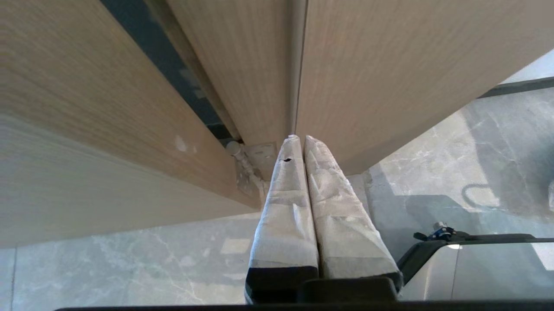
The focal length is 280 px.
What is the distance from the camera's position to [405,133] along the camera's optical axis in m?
0.355

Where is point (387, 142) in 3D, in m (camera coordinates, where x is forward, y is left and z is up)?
(0.392, -0.151, 0.024)

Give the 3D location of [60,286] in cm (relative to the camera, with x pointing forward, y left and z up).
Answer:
(66.7, 52.3, -30.6)

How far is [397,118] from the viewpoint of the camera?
0.287 metres

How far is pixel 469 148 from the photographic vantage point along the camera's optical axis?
704 millimetres

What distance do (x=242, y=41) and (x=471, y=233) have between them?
0.735 m

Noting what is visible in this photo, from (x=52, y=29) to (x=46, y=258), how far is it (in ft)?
2.778

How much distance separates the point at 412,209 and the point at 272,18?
25.83 inches

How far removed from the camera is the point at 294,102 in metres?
0.221

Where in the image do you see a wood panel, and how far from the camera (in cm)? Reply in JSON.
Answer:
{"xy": [390, 65], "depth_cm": 17.5}

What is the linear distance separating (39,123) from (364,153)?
1.391 feet

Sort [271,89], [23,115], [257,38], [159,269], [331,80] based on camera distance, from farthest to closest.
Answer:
[159,269]
[271,89]
[331,80]
[257,38]
[23,115]

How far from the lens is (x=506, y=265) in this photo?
1.329ft

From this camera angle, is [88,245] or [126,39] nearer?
[126,39]

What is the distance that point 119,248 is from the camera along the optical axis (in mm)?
687

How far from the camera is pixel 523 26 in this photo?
0.498ft

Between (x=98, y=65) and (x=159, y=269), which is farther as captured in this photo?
(x=159, y=269)

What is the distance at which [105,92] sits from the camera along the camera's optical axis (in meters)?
0.097
